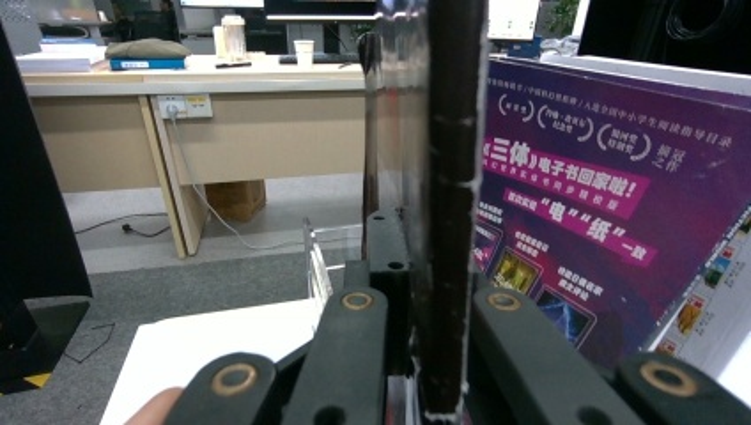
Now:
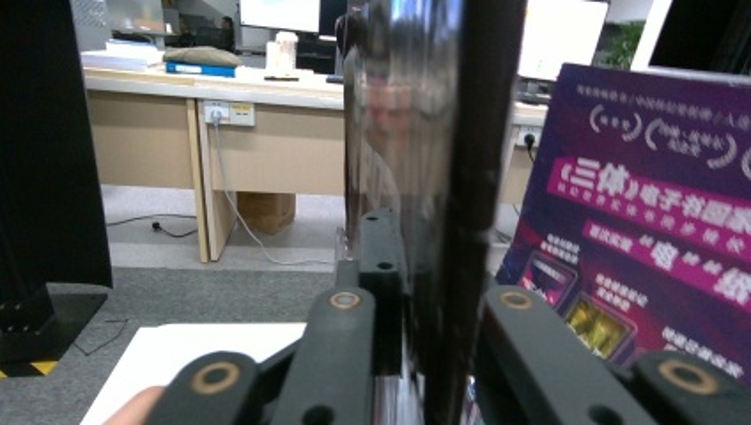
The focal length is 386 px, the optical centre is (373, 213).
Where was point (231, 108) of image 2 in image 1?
[186, 101]
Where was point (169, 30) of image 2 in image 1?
[103, 18]
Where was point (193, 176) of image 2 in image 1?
[158, 174]
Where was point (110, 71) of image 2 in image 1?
[52, 76]
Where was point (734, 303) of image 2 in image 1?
[598, 242]
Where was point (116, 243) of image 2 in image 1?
[88, 250]
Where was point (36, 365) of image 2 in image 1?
[29, 379]
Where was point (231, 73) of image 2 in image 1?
[180, 64]
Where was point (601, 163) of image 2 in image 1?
[510, 141]
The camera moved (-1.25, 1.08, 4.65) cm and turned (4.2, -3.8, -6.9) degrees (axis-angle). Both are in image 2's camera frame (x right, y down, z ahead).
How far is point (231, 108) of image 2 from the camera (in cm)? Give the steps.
Same point in image 1: (186, 101)
Lens distortion: small
With the camera's turn undone = (186, 101) rotated by (-4.2, 3.8, 6.9) degrees = (232, 115)
Disparity in y = 115 − 108 = 7 px, too small to triangulate
Depth ≈ 136.4 cm
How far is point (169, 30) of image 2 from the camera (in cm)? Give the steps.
Same point in image 1: (103, 18)
Lens distortion: small
With the camera's turn undone = (103, 18) rotated by (-4.2, 3.8, 6.9) degrees = (169, 32)
Disparity in y = 32 − 30 = 2 px, too small to triangulate
Depth ≈ 449.7 cm
